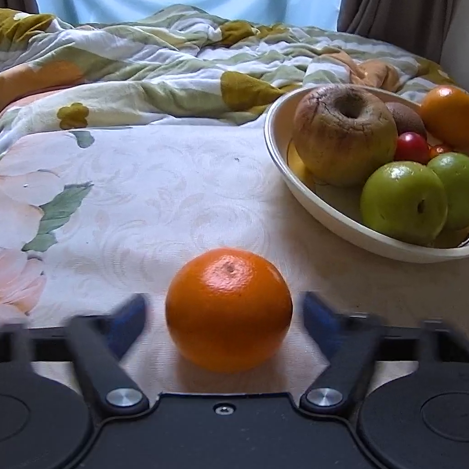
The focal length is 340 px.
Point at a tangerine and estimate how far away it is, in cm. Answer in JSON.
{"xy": [227, 302], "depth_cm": 13.0}
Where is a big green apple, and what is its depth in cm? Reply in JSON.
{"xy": [402, 197], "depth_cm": 16.1}
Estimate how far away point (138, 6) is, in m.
1.17
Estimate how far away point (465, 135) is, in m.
0.21
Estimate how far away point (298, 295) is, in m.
0.18
